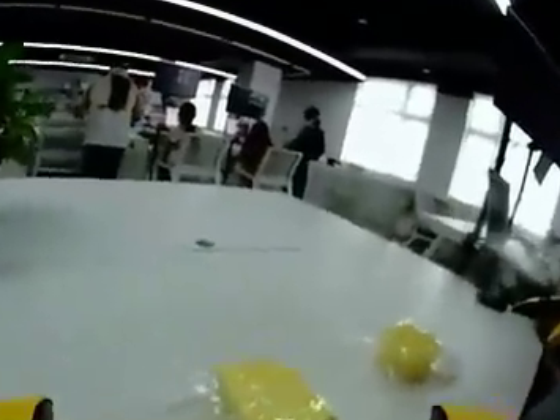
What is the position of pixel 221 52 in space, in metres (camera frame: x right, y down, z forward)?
(-1.083, -3.190, 6.141)

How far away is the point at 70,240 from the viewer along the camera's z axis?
494mm

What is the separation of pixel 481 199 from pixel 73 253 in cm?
494.7

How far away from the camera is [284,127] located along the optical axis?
21.671 ft

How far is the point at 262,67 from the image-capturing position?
241.39 inches

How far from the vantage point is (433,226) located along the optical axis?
90.85 inches

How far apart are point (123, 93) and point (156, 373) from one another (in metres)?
2.62

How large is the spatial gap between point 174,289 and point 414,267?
2.196ft

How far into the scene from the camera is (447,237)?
7.254 feet

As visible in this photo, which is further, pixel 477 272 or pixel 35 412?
pixel 477 272

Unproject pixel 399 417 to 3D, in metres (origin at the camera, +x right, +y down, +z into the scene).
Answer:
(0.133, 0.211, 0.286)

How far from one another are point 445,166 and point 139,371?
515.4cm

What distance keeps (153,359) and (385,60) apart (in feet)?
17.20

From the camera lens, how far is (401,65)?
4.68 meters

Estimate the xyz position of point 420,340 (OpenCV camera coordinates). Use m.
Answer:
(0.185, 0.160, 0.381)

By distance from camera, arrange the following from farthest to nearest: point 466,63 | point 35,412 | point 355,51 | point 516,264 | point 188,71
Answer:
point 355,51 > point 466,63 > point 188,71 > point 516,264 > point 35,412

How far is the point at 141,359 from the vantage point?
0.931ft

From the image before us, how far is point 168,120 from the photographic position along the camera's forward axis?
334.6 centimetres

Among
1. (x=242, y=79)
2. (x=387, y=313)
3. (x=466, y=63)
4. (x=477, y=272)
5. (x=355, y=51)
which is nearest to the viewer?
(x=387, y=313)

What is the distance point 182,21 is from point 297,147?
302.4cm

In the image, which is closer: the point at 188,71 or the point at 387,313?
the point at 387,313

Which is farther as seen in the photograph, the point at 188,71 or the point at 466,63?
the point at 466,63

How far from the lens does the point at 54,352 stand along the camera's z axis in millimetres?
246
